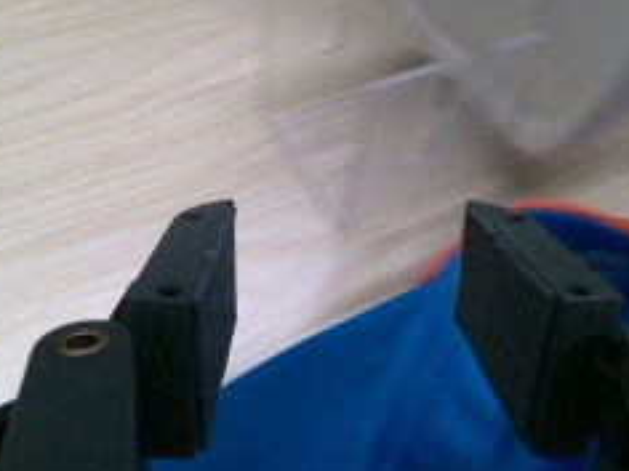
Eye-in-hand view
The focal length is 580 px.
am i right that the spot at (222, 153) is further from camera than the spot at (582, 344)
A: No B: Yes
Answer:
B
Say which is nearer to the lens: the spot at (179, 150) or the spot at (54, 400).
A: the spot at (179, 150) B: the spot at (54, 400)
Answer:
B
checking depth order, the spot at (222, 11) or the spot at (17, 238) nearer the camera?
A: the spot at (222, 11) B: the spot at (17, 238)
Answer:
B
